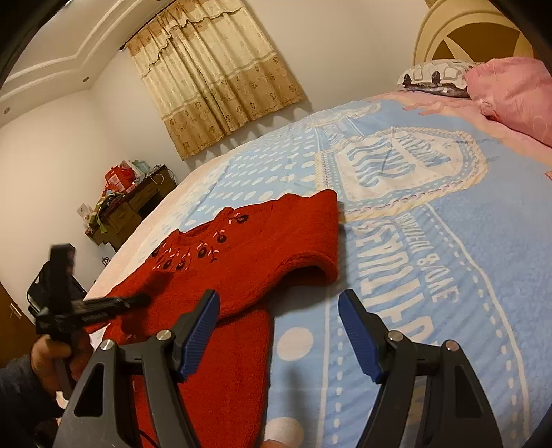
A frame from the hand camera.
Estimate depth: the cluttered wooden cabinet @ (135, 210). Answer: About 1733 mm
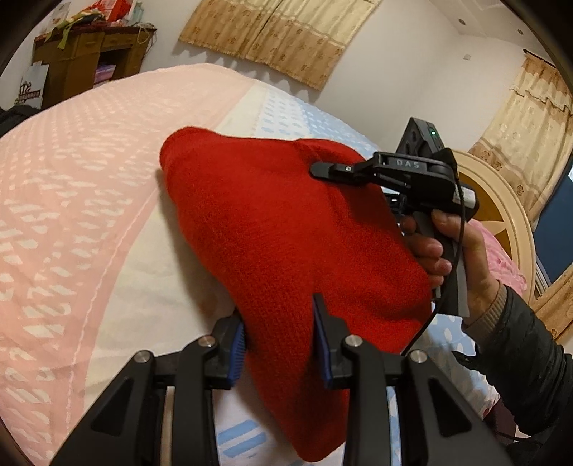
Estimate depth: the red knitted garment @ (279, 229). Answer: About 117 mm
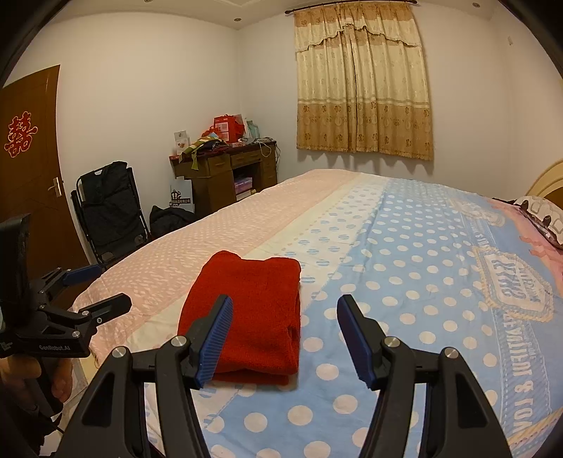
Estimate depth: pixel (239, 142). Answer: About 2053 mm
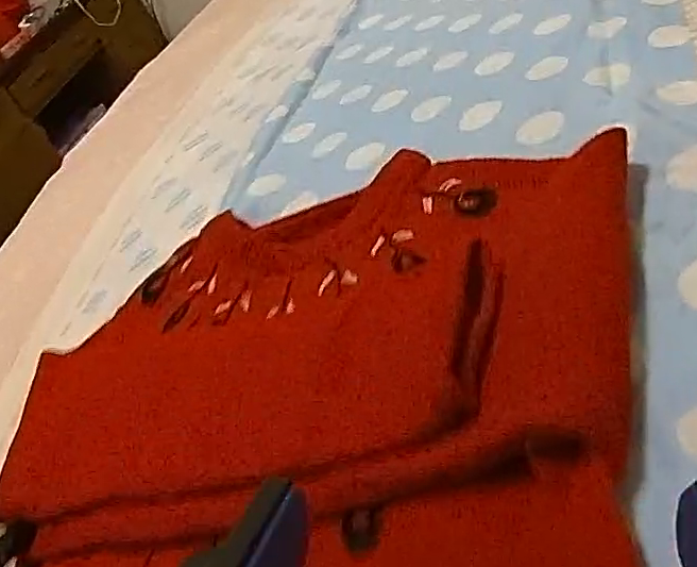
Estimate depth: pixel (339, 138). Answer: About 497 mm
